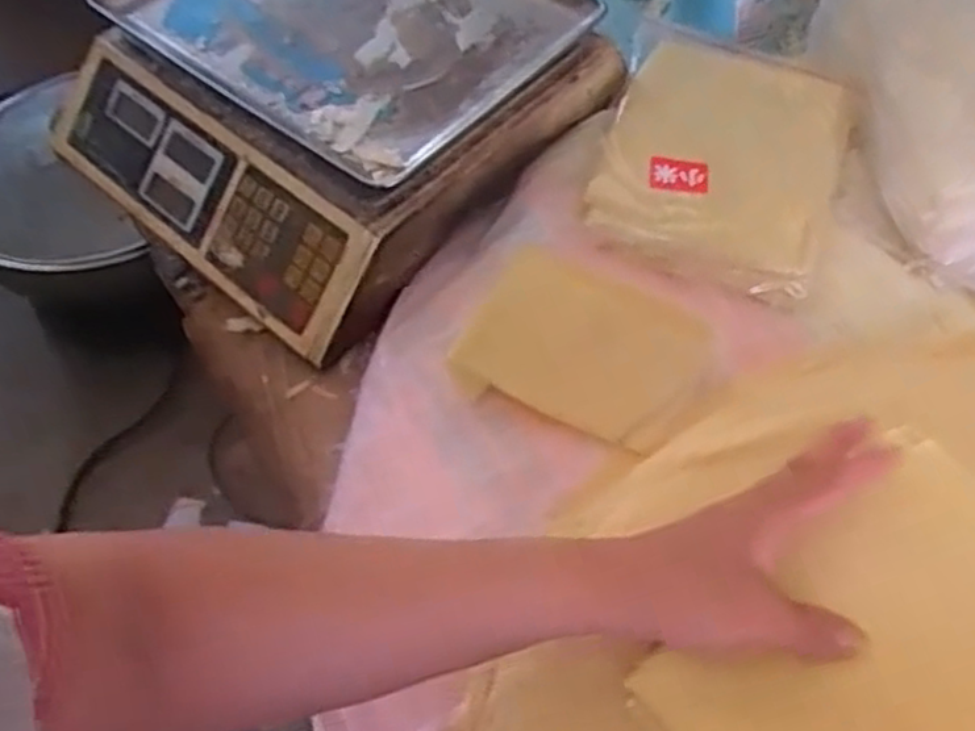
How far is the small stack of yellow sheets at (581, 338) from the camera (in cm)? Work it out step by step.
Endpoints: (474, 308), (703, 400)
Physical size ≈ 14.7 cm
Size in pixels = √((703 − 474)² + (400 − 308)²) = 247 px
Focal length ≈ 960 px
Depth = focal length × physical size ÷ size in pixels = 960 × 14.7 ÷ 247 = 57.1 cm
